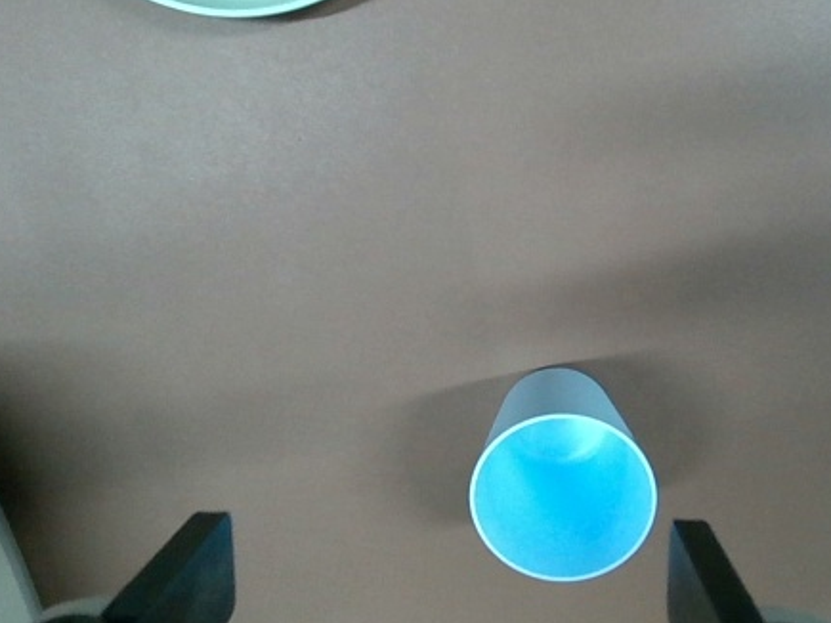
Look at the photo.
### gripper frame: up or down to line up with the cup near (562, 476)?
down

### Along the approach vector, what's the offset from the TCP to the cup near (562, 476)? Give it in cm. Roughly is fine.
about 21 centimeters

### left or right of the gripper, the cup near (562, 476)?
right

